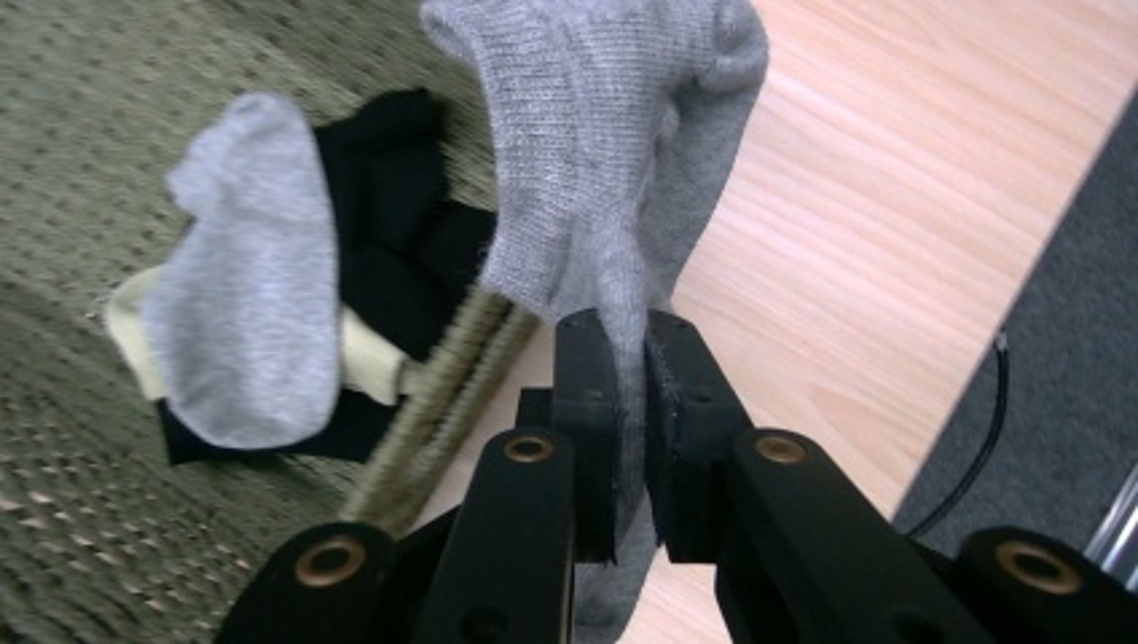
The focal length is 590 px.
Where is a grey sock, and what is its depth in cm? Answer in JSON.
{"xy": [242, 301], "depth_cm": 23.6}
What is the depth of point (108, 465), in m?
0.264
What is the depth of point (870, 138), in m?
0.273
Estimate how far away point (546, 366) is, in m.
0.274
